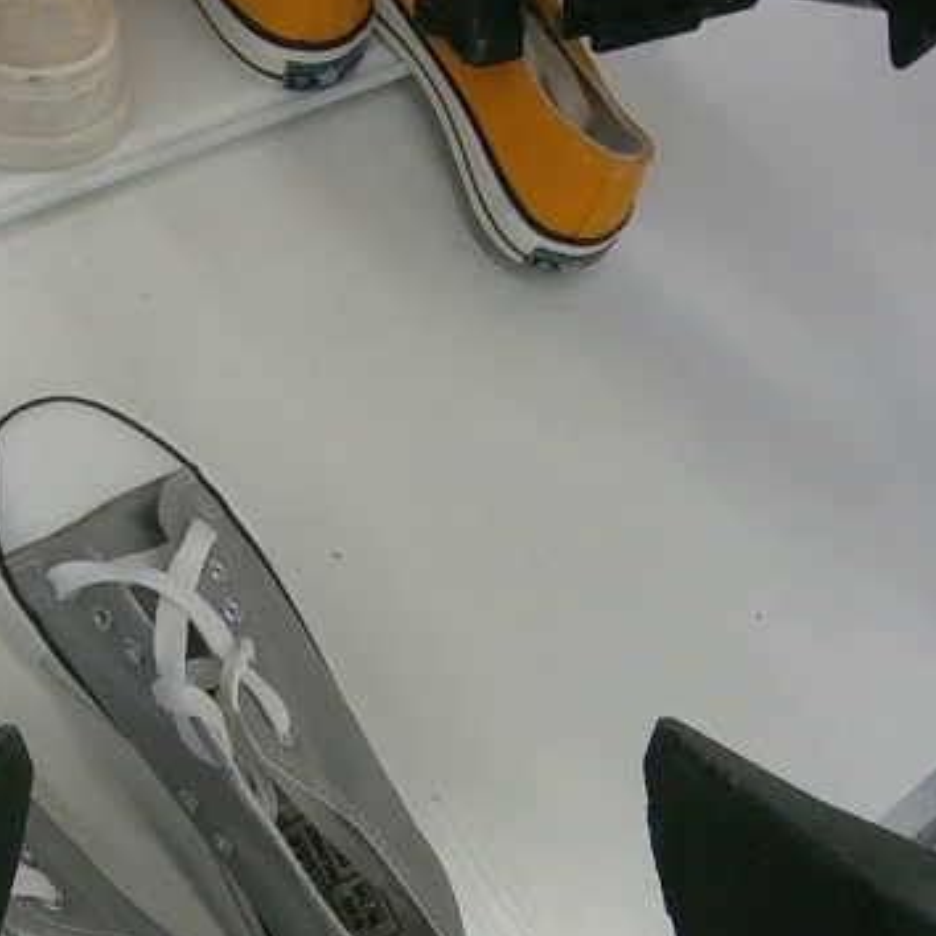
How far is the cream fabric shoe near (27, 75) from my fingertips, in inches? Round it. Answer: 14
The gripper needs to line up with the sneaker near (551, 159); what side-to-side move does that take, in inches? Round it. Positive means right. Answer: 3
What's the camera's distance to the sneaker near (551, 159), in inches? Round it. Answer: 16
